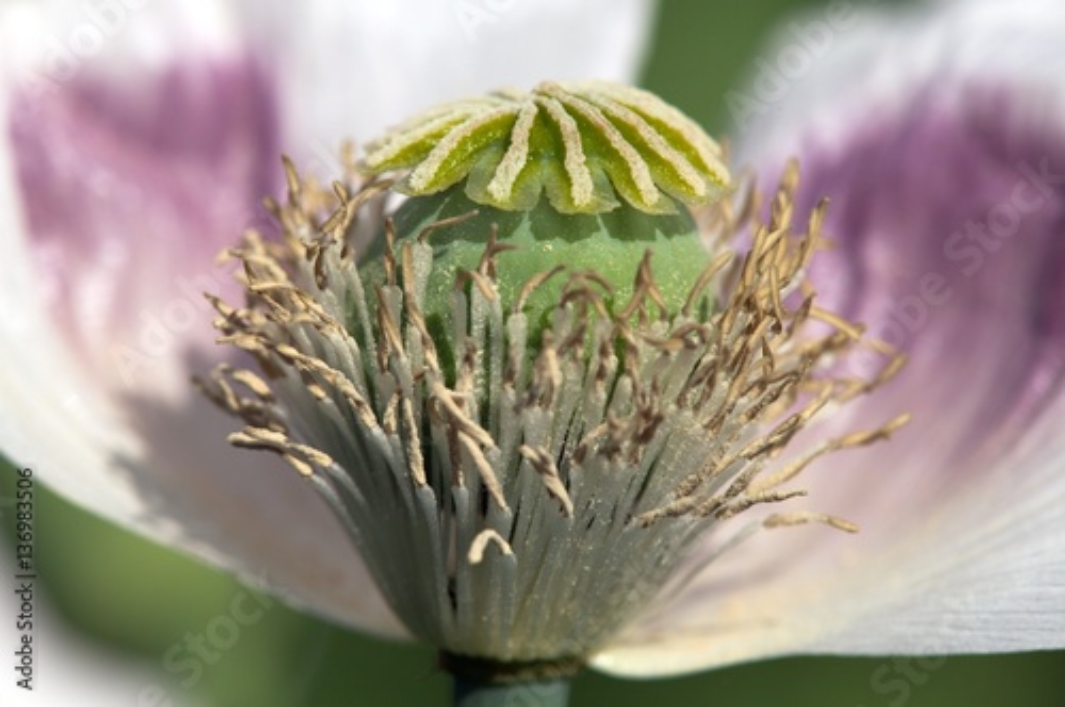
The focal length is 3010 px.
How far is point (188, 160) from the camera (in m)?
0.179
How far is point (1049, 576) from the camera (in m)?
0.148
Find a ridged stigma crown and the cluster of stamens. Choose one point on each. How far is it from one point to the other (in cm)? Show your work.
Ridged stigma crown: pixel (559, 150), depth ≈ 14.6 cm
Cluster of stamens: pixel (535, 418), depth ≈ 14.2 cm
Difference in the image plane ≈ 1.3 cm
Depth difference = 14.6 - 14.2 = 0.4 cm
Distance = sqrt(difference in the image plane^2 + depth difference^2) = sqrt(1.3^2 + 0.4^2) = 1.4 cm
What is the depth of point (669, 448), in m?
0.146
